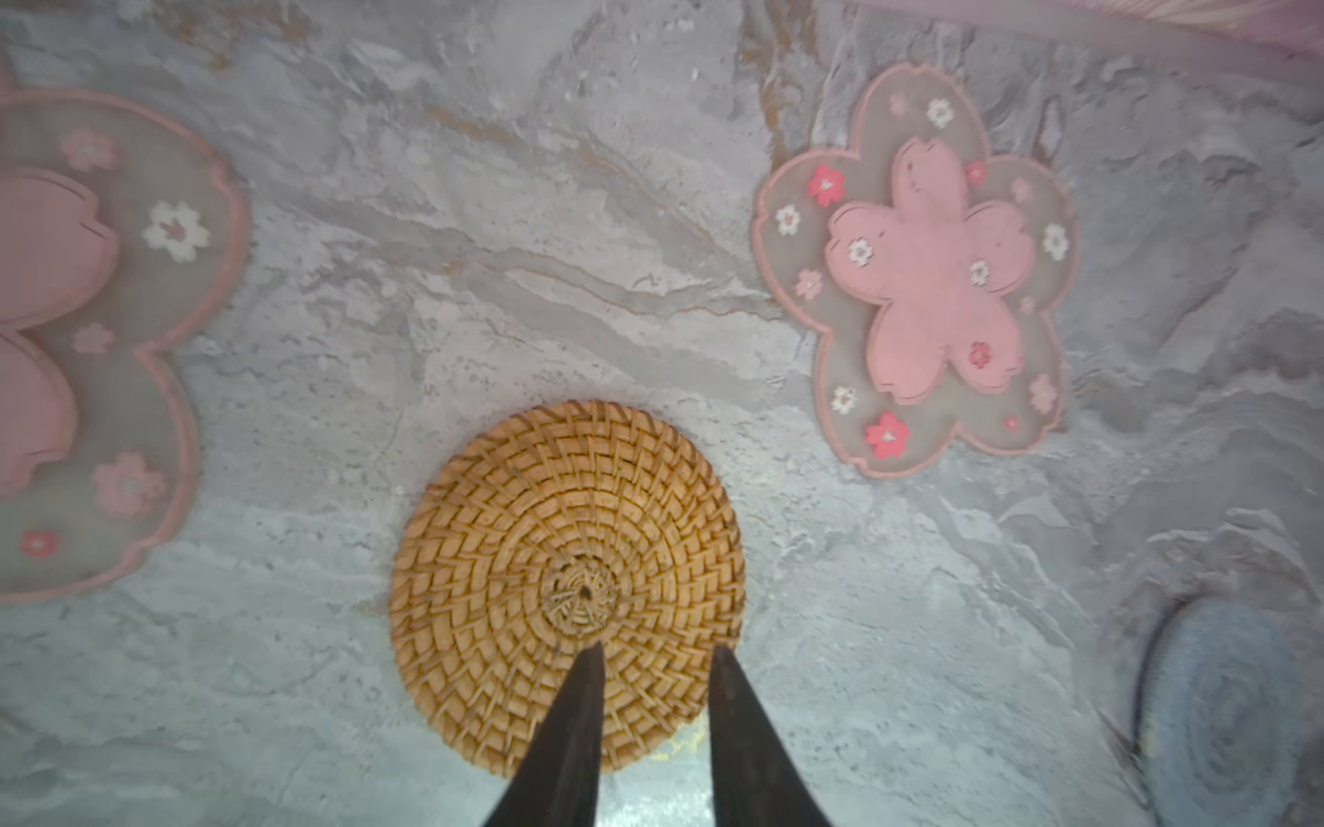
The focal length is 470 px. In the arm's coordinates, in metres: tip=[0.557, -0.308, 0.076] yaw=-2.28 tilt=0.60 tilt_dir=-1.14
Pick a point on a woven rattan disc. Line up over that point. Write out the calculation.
Woven rattan disc: pixel (567, 581)
Where the gripper would land: (612, 589)
Offset right in the picture ≈ -0.014 m
Offset up in the picture ≈ 0.004 m
Picture right, in the arm's axes = (cos(yaw), sin(yaw)) = (cos(-2.28), sin(-2.28)) = (-0.651, -0.759)
Picture up, in the arm's axes = (-sin(yaw), cos(yaw)) = (0.759, -0.651)
Move = offset right × picture right + offset up × picture up = -0.014 × (-0.651, -0.759) + 0.004 × (0.759, -0.651) = (0.012, 0.008) m
Target = tip + move = (0.557, -0.308) + (0.012, 0.008) = (0.569, -0.300) m
Distance to move = √(0.012² + 0.008²) = 0.014 m
Lined up before the move (within 0.02 m)? 0.014 < 0.02, so yes
